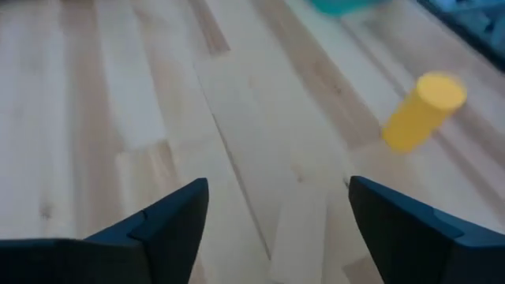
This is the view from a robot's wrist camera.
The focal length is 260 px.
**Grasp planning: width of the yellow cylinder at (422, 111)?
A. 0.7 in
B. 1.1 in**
B

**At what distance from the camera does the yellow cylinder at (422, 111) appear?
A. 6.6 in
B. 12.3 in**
A

